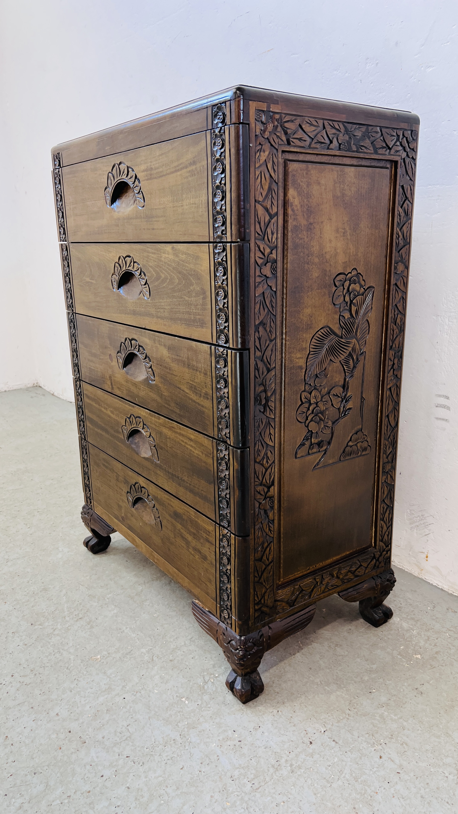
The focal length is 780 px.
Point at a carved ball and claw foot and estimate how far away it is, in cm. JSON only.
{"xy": [249, 647], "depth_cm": 144.4}
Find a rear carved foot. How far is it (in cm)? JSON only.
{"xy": [372, 597], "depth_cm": 167.4}
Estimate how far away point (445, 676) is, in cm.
152.0
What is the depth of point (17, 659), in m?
1.60
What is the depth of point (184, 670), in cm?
155.8
